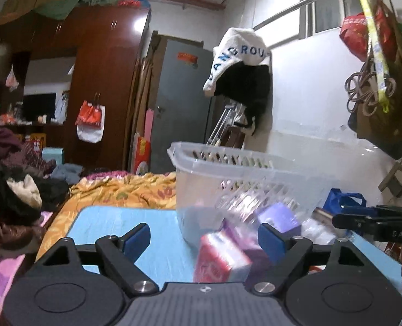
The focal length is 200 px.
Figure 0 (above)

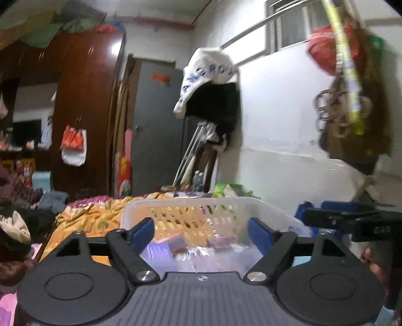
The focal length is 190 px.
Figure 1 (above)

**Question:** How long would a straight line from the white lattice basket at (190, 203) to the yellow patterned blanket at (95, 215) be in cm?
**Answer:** 87.6 cm

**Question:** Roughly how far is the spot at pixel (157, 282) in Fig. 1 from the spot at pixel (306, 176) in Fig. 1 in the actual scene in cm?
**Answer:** 94.3 cm

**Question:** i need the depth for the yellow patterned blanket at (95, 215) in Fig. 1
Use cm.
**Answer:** 97.5 cm

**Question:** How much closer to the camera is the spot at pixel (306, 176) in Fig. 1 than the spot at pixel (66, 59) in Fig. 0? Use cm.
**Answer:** 136.0 cm

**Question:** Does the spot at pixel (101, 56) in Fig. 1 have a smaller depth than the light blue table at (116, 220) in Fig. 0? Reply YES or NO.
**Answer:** NO

